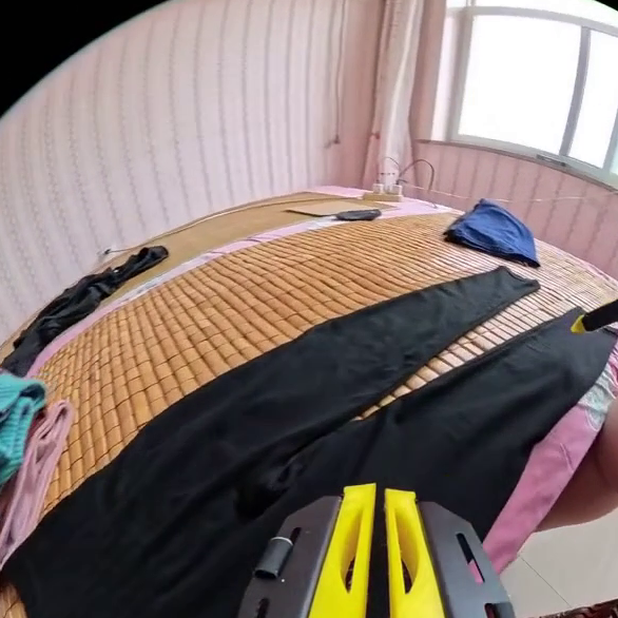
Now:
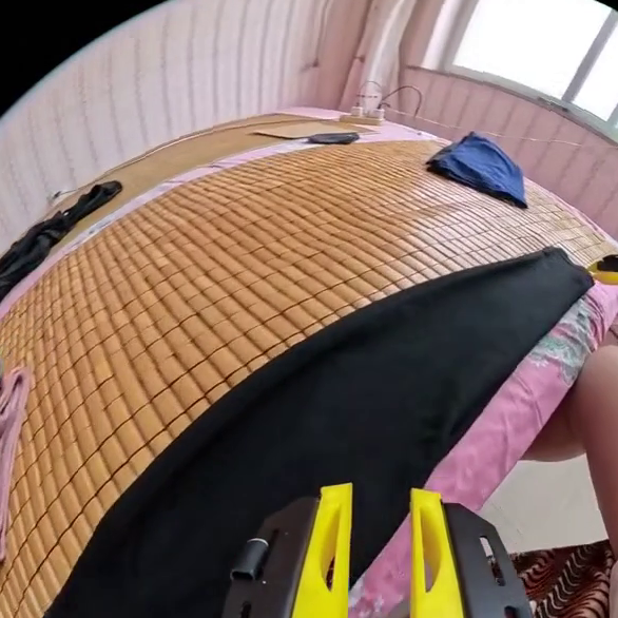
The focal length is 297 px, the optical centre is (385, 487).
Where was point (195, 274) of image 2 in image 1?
[234, 336]
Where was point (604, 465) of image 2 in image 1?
out of view
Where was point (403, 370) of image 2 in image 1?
[427, 421]
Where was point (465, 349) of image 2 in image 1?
[488, 399]
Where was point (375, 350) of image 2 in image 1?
[400, 403]
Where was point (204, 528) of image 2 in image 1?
[222, 565]
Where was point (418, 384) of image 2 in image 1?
[442, 433]
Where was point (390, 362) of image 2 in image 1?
[415, 413]
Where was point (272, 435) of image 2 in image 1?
[297, 479]
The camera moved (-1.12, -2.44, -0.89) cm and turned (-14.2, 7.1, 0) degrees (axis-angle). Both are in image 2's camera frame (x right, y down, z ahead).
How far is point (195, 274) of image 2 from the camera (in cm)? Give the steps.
In image 1: (234, 336)
Lens distortion: too large to triangulate
Estimated depth ≈ 31.4 cm
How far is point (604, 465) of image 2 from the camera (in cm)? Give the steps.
In image 1: out of view, so can't triangulate
Estimated depth ≈ 36.0 cm
